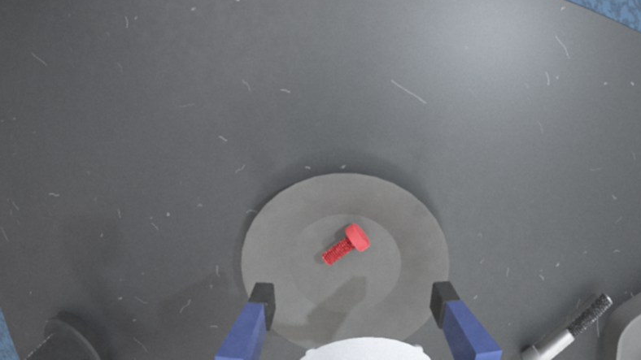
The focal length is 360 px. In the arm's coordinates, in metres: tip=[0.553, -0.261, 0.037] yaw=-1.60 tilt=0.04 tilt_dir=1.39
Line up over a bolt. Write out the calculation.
Bolt: pixel (347, 244)
Going straight down, the gripper lands at: (352, 242)
Error right in the picture ≈ -0.003 m
Error up in the picture ≈ 0.004 m
Picture right, in the arm's axes = (cos(yaw), sin(yaw)) = (cos(-1.60), sin(-1.60)) = (-0.029, -1.000)
Picture up, in the arm's axes = (-sin(yaw), cos(yaw)) = (1.000, -0.029)
Move = error right × picture right + error up × picture up = -0.003 × (-0.029, -1.000) + 0.004 × (1.000, -0.029) = (0.004, 0.003) m
Target = tip + move = (0.553, -0.261) + (0.004, 0.003) = (0.557, -0.258) m
Length of the move = √(0.004² + 0.003²) = 0.005 m
Lined up already (within 0.02 m)? 0.005 < 0.02, so yes
